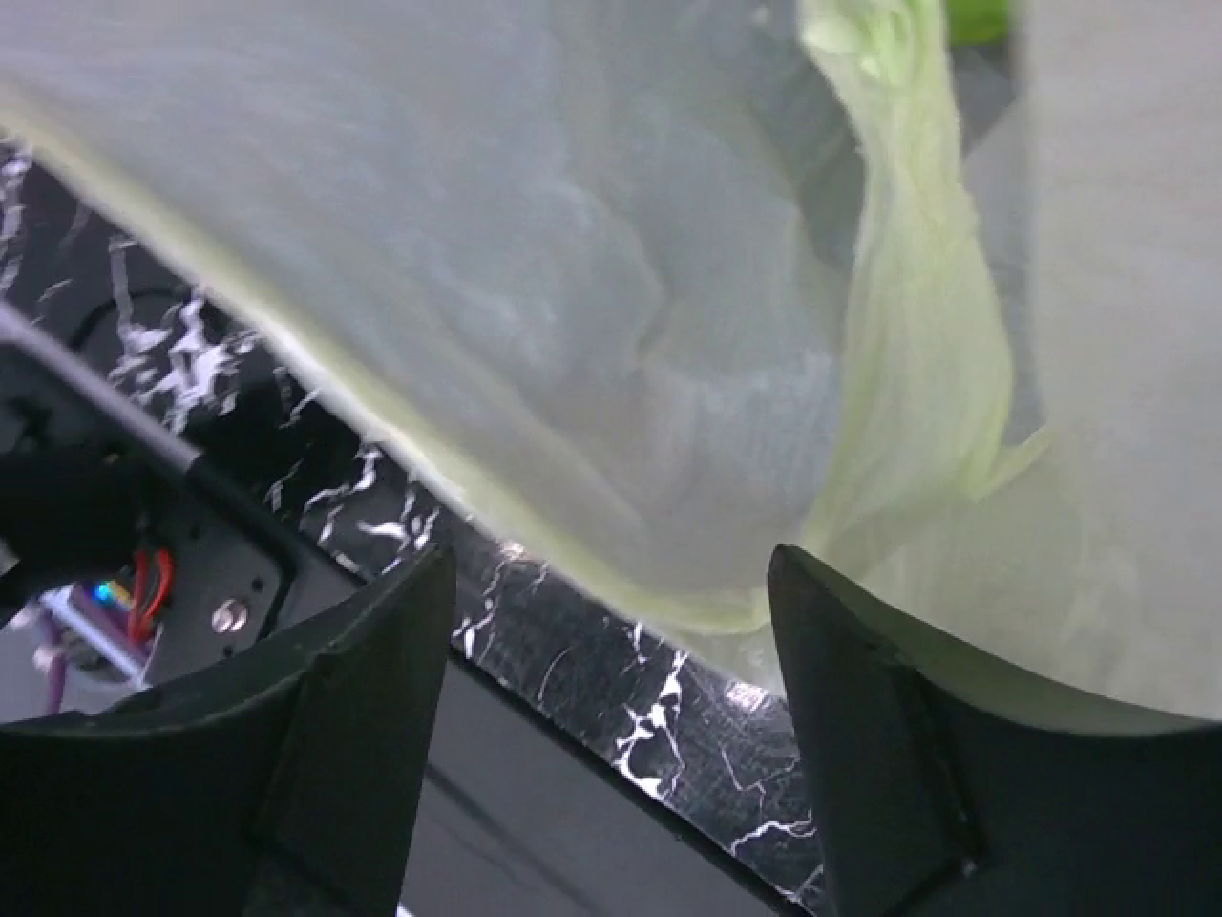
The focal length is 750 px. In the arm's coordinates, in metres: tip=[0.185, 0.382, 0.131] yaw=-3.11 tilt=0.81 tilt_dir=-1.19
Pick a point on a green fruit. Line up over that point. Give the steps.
Green fruit: at (986, 29)
Where the gripper would land: (723, 487)
Offset right in the picture: about 0.076 m
Offset up in the picture: about 0.139 m
Picture right, in the arm's axes = (cos(yaw), sin(yaw)) = (cos(-3.11), sin(-3.11)) = (-1.000, -0.032)
Picture up, in the arm's axes = (-sin(yaw), cos(yaw)) = (0.032, -1.000)
Move = offset right * picture right + offset up * picture up = 0.076 * (-1.000, -0.032) + 0.139 * (0.032, -1.000) = (-0.072, -0.141) m
Goal = tip + move = (0.185, 0.382) + (-0.072, -0.141) = (0.113, 0.241) m
Length of the move = sqrt((-0.072)^2 + (-0.141)^2) = 0.158 m
Lined up already (within 0.02 m)? 0.158 >= 0.02, so no
